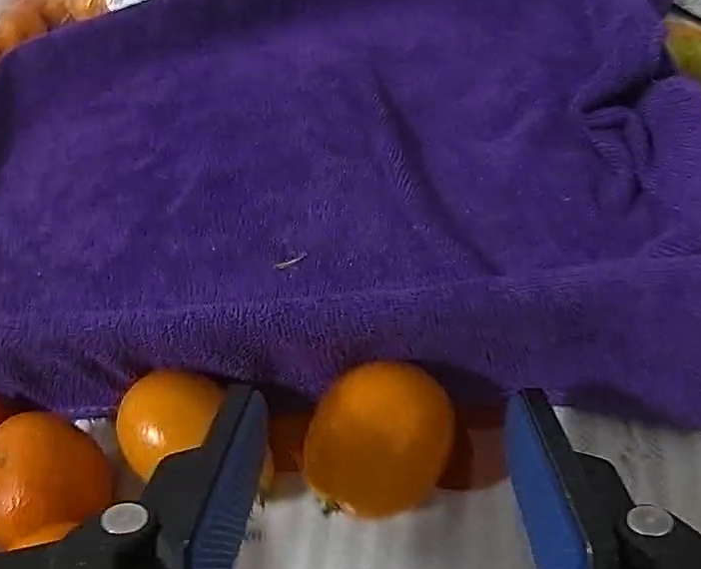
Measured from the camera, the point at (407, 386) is 130 mm away.
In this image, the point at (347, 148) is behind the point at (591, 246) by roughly 55 mm.
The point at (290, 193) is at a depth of 209 mm.
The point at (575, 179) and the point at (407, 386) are 89 mm apart.
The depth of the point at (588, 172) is 175 mm.
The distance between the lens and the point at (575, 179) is 174 mm.
